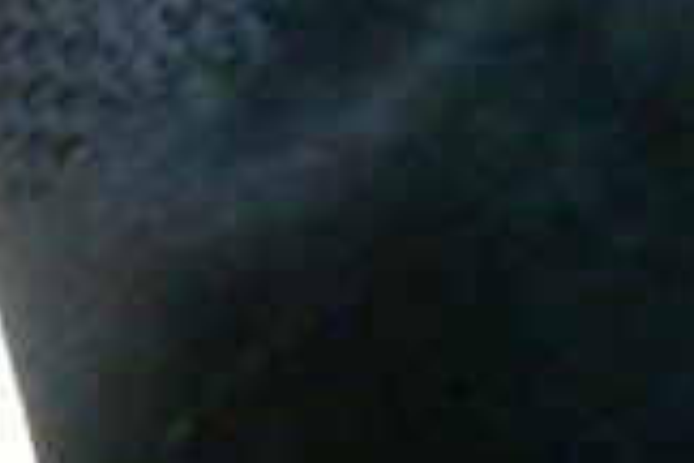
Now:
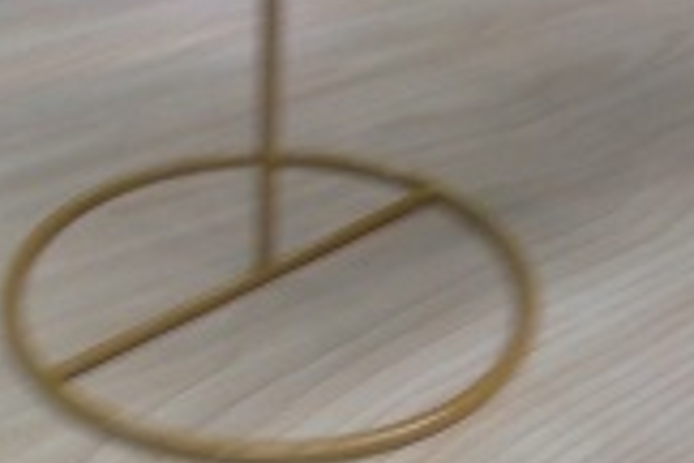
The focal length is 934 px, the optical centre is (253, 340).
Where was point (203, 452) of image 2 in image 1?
out of view
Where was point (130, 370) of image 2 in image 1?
out of view
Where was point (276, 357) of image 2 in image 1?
out of view
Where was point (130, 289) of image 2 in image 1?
out of view
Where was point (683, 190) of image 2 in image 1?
out of view
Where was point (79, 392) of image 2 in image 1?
out of view
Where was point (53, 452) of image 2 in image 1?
out of view
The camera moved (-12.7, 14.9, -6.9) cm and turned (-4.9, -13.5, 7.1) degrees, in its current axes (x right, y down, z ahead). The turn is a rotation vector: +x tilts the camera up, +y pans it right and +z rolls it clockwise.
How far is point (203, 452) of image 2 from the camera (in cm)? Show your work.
Same point in image 1: out of view, so can't triangulate
Depth ≈ 22.6 cm
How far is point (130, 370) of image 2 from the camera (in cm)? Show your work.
Same point in image 1: out of view, so can't triangulate
Depth ≈ 25.4 cm
